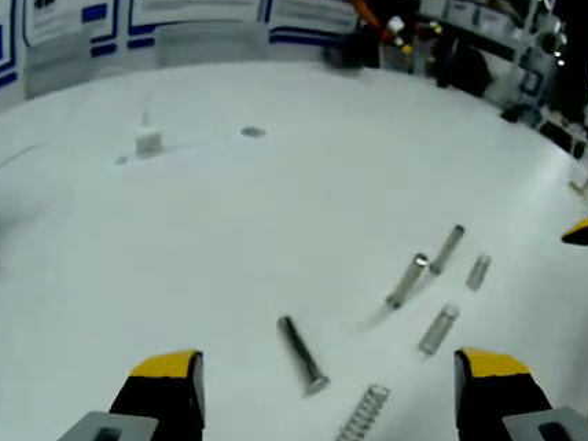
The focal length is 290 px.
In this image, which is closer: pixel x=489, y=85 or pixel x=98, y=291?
pixel x=98, y=291

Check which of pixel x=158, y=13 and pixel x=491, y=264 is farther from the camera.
pixel x=158, y=13

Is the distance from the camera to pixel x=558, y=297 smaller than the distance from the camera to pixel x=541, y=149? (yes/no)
yes

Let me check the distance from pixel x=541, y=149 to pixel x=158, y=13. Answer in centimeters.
227

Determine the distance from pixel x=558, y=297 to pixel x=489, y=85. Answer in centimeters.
230

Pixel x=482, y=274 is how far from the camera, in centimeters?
26

